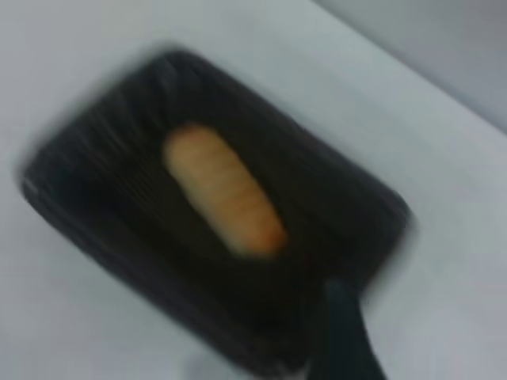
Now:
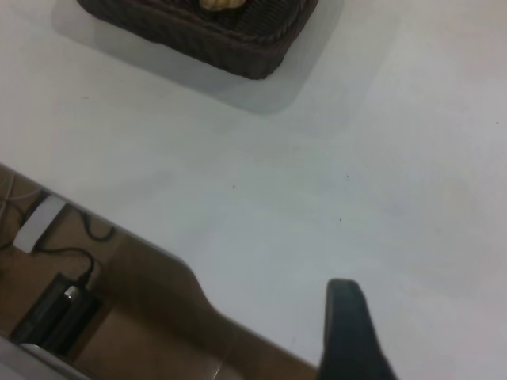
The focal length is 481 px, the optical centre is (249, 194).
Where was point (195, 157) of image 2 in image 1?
out of view
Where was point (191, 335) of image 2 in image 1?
out of view
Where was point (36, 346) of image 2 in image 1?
out of view
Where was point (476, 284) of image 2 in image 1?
out of view
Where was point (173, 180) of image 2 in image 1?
out of view
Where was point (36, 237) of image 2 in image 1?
out of view
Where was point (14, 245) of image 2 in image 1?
out of view
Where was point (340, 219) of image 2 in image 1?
out of view
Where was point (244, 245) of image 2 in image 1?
out of view
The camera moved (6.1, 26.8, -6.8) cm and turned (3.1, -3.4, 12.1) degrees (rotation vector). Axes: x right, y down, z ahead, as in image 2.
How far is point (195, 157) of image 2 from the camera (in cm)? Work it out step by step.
In image 1: out of view, so can't triangulate
Depth ≈ 47.4 cm
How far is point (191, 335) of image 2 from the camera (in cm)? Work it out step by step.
In image 1: out of view, so can't triangulate
Depth ≈ 123.1 cm
